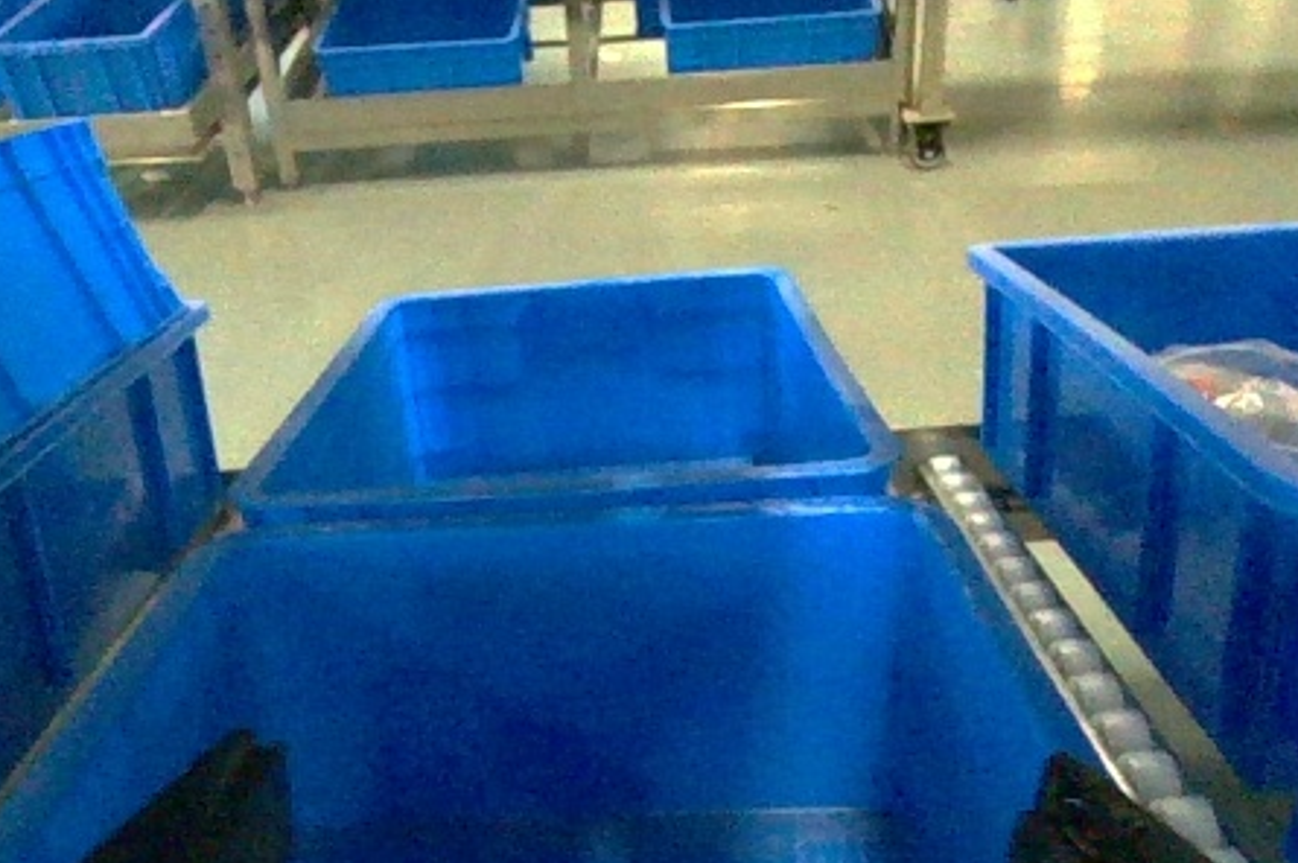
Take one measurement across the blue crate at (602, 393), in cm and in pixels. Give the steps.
Actual size: about 32.5 cm
Edges: (293, 411), (853, 380)
Size in the image = sqrt((853 - 293)^2 + (411 - 380)^2) = 561 px
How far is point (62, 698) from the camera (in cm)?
70.2
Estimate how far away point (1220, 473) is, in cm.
54.7
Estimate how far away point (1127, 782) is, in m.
0.589
